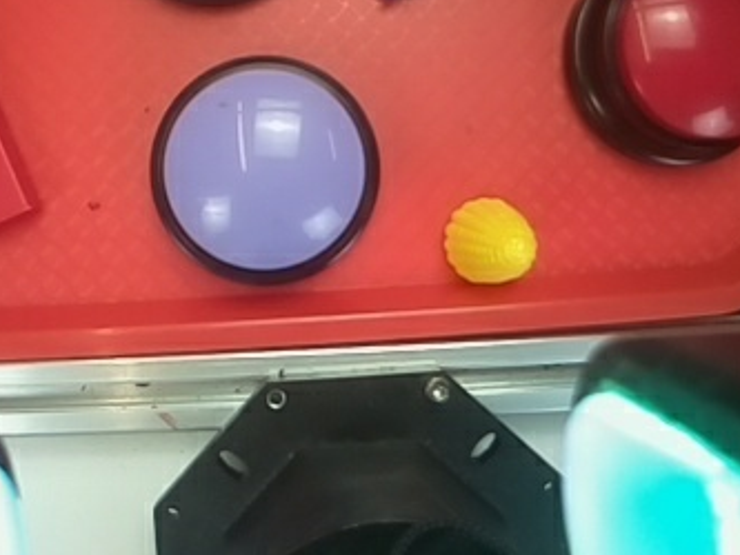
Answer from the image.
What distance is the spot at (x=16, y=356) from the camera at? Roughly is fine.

276 millimetres.

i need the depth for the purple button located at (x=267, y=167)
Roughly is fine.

256 millimetres.

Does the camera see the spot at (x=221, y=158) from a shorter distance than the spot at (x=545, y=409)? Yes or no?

Yes.

